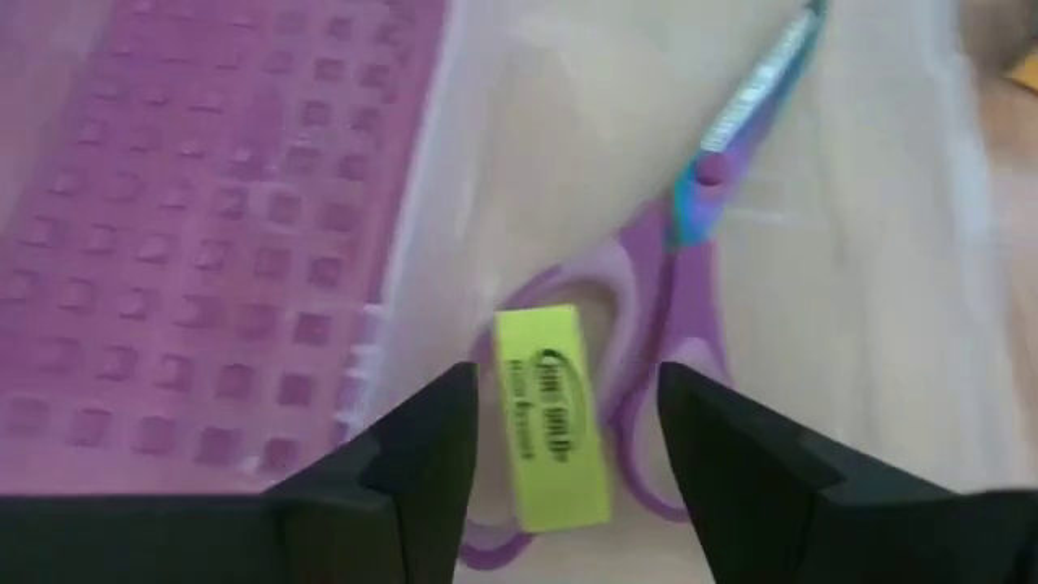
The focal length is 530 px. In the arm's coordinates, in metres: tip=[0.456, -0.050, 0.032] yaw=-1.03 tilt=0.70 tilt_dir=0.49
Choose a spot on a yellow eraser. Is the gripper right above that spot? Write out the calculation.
Yellow eraser: pixel (560, 476)
Where the gripper would land: (566, 396)
Offset right in the image ≈ -0.002 m
Offset up in the image ≈ -0.017 m
Image right, in the arm's axes = (cos(yaw), sin(yaw)) = (cos(-1.03), sin(-1.03)) = (0.515, -0.857)
Image up, in the arm's axes = (-sin(yaw), cos(yaw)) = (0.857, 0.515)
Move = offset right · image right + offset up · image up = -0.002 · (0.515, -0.857) + (-0.017) · (0.857, 0.515) = (-0.016, -0.007) m
Target = tip + move = (0.456, -0.050) + (-0.016, -0.007) = (0.440, -0.057) m
Length of the move = √((-0.016)² + (-0.007)²) = 0.017 m
Lined up (within 0.02 m)? 0.017 < 0.02, so yes
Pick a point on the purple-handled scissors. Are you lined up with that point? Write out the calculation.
Purple-handled scissors: pixel (651, 265)
Where the gripper would land: (566, 396)
Offset right in the image ≈ 0.025 m
Offset up in the image ≈ 0.035 m
Image right, in the arm's axes = (cos(yaw), sin(yaw)) = (cos(-1.03), sin(-1.03)) = (0.515, -0.857)
Image up, in the arm's axes = (-sin(yaw), cos(yaw)) = (0.857, 0.515)
Move = offset right · image right + offset up · image up = 0.025 · (0.515, -0.857) + 0.035 · (0.857, 0.515) = (0.043, -0.003) m
Target = tip + move = (0.456, -0.050) + (0.043, -0.003) = (0.499, -0.053) m
Length of the move = √(0.043² + (-0.003)²) = 0.043 m
Lined up (within 0.02 m)? 0.043 ≥ 0.02, so no
